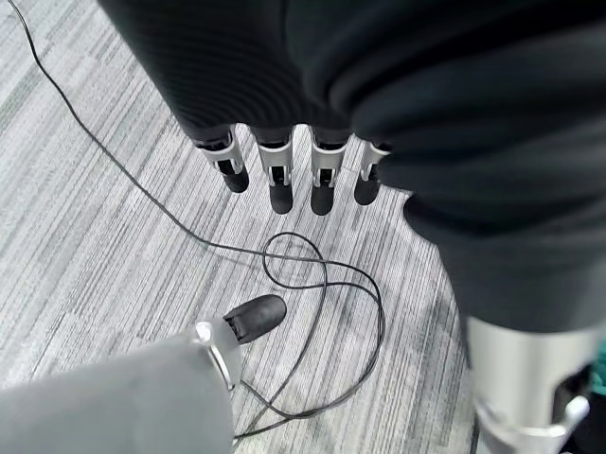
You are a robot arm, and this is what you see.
**Question:** The surface at [519, 422] is how far from the surface at [224, 147] (m)?
**Answer:** 0.136 m

**Question:** Is the surface at [179, 331] or is the surface at [383, 165] the farther one from the camera?
**Answer:** the surface at [179, 331]

**Question:** How distant is the surface at [323, 277] from the surface at [107, 113] (m)?
**Answer:** 0.481 m

**Question:** Depth to the surface at [519, 422], please. Use m.
**Answer:** 0.095 m

